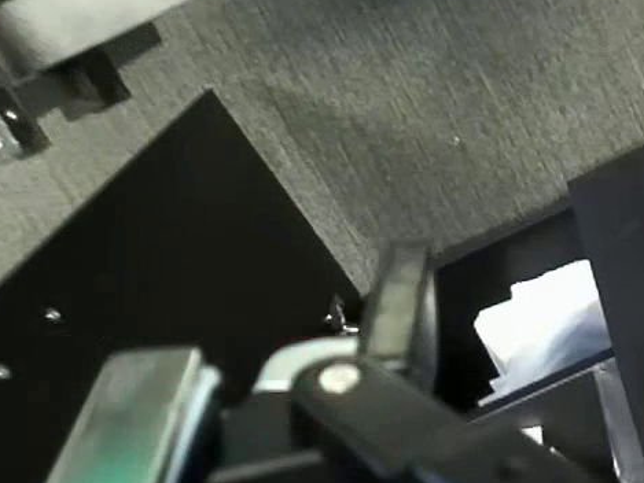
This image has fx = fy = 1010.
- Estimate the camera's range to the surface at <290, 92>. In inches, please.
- From where the picture was taken, the surface at <290, 92> is about 50 inches away.
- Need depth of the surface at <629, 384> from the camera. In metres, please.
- In this image, the depth of the surface at <629, 384> is roughly 0.75 metres.
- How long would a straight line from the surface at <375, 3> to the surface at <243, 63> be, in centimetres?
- Measured in 3D, the distance from the surface at <375, 3> to the surface at <243, 63> is 18 centimetres.
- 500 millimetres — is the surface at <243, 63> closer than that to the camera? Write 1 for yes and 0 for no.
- 0
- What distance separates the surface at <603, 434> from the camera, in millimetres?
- The estimated depth of the surface at <603, 434> from the camera is 841 millimetres.
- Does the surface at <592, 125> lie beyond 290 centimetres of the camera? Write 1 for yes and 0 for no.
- 0
